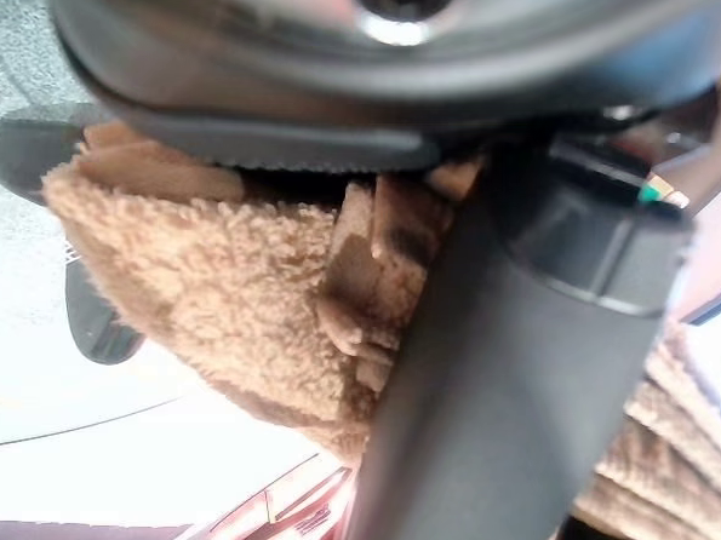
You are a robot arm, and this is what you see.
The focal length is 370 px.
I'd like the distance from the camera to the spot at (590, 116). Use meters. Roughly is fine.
0.06 meters.
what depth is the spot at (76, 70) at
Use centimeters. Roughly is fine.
7 centimeters.
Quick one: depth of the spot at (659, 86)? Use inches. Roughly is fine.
2 inches.
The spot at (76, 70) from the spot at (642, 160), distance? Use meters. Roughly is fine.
0.10 meters.
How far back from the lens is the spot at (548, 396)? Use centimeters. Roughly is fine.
6 centimeters.
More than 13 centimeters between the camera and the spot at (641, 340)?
No.
